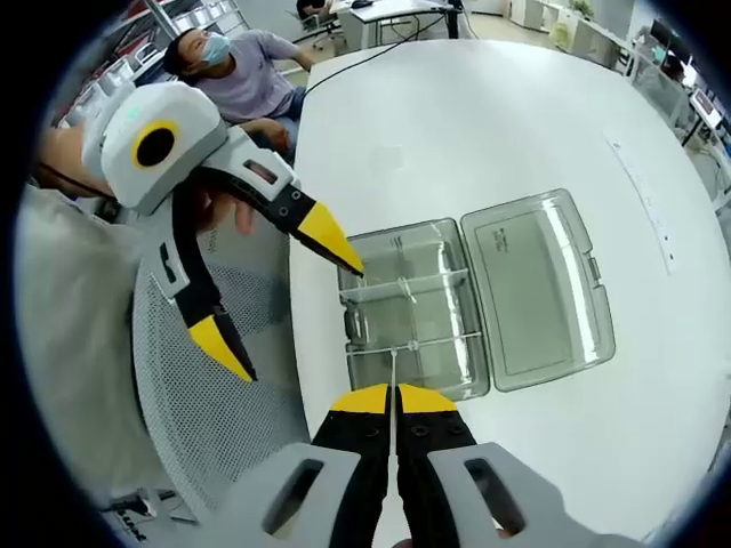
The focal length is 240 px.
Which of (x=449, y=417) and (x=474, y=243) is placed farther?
(x=474, y=243)

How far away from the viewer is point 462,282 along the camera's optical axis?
0.229m

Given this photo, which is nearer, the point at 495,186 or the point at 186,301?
the point at 186,301

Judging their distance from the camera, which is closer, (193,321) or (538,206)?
(193,321)

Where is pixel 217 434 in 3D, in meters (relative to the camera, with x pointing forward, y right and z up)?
(0.173, -0.182, -0.172)

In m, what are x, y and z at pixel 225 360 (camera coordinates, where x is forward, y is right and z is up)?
(0.112, -0.092, -0.048)

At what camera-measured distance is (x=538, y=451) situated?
0.174 m

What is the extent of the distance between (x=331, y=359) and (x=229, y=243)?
0.184 m

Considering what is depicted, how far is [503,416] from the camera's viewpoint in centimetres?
19.8

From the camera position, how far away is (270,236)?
29.8 cm

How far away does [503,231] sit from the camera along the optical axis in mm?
204

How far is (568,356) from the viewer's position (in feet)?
0.506

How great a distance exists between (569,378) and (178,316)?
0.433 metres

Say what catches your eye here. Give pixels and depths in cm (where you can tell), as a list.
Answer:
- white round table (514, 103): 30.4 cm
- white mesh-backed chair (194, 394)
- guide fixture (411, 308): 24.4 cm
- divider (393, 371)

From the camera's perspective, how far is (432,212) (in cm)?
27.0

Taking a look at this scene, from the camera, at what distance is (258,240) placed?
0.926 feet

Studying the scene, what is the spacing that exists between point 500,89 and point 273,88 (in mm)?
939

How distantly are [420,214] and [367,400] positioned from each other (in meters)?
0.227
